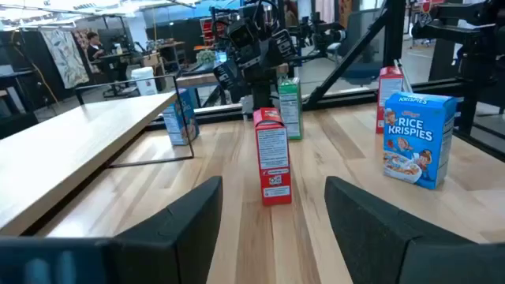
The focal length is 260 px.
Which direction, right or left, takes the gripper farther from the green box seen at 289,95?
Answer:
left
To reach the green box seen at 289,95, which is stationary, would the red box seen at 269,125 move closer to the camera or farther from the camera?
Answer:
farther
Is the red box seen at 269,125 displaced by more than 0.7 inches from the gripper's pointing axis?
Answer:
yes
